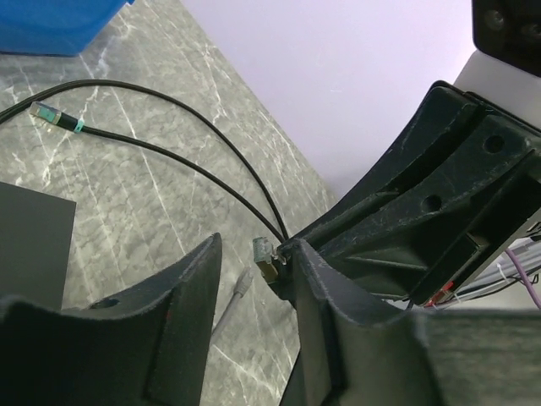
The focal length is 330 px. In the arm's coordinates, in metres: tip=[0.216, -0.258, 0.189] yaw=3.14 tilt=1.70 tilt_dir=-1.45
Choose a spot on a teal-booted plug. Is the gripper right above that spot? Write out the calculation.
Teal-booted plug: at (40, 110)
Where the gripper would land: (256, 244)
Error right in the picture ≈ -0.142 m
Error up in the picture ≈ 0.195 m
Picture right, in the arm's axes = (cos(yaw), sin(yaw)) = (cos(3.14), sin(3.14)) = (-1.000, 0.002)
Picture up, in the arm's axes = (-sin(yaw), cos(yaw)) = (-0.002, -1.000)
Move = error right × picture right + error up × picture up = -0.142 × (-1.000, 0.002) + 0.195 × (-0.002, -1.000) = (0.142, -0.195) m
New position = tip + move = (0.216, -0.258) + (0.142, -0.195) = (0.358, -0.453) m
Distance to move = √(0.142² + (-0.195)²) = 0.241 m
Lined up (within 0.02 m)? 0.241 ≥ 0.02, so no
